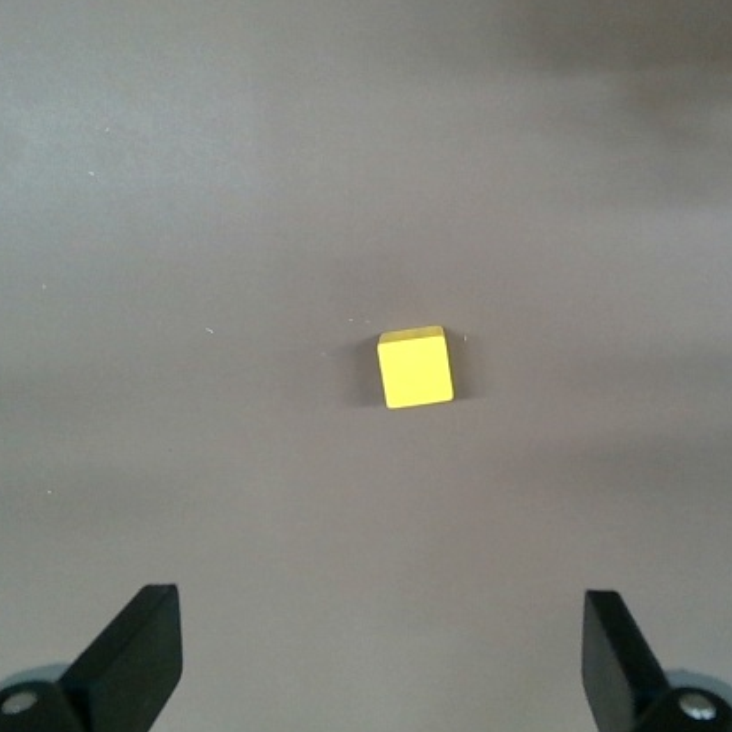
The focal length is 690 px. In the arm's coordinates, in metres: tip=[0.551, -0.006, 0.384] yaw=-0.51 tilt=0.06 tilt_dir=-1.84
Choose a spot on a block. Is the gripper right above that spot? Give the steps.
Block: pixel (413, 369)
Going straight down, the gripper lands at: (407, 360)
Offset right in the image ≈ 0.004 m
Offset up in the image ≈ -0.007 m
Image right, in the arm's axes = (cos(yaw), sin(yaw)) = (cos(-0.51), sin(-0.51)) = (0.873, -0.488)
Image up, in the arm's axes = (-sin(yaw), cos(yaw)) = (0.488, 0.873)
Move = offset right × image right + offset up × image up = 0.004 × (0.873, -0.488) + (-0.007) × (0.488, 0.873) = (0.000, -0.008) m
Goal = tip + move = (0.551, -0.006) + (0.000, -0.008) = (0.551, -0.014) m
Length of the move = √(0.000² + (-0.008)²) = 0.008 m
Lined up (within 0.02 m)? 0.008 < 0.02, so yes
